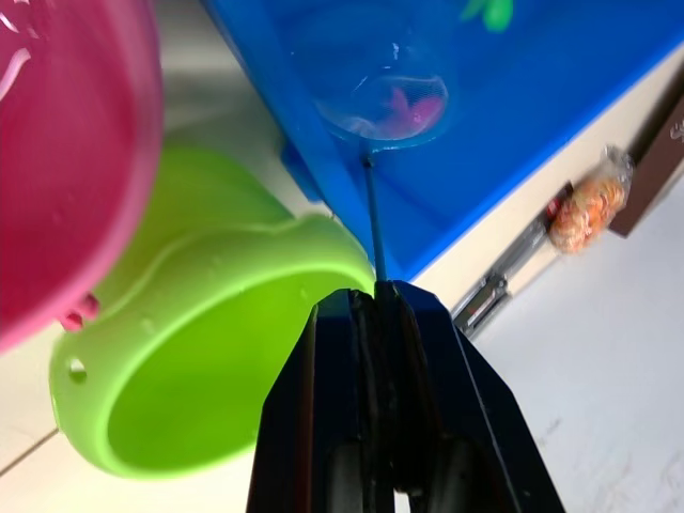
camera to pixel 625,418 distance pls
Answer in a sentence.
Seen from the camera, pixel 625,418 lies at a depth of 47.3 centimeters.
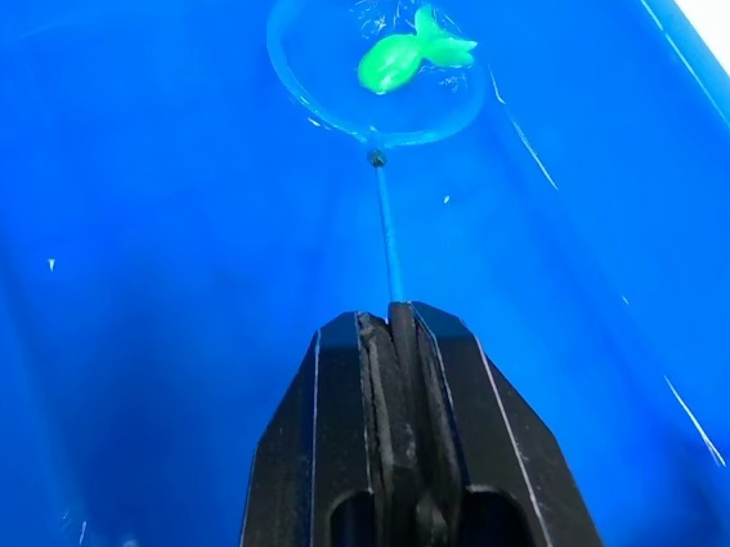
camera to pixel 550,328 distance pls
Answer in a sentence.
Seen from the camera, pixel 550,328 lies at a depth of 16.1 centimeters.
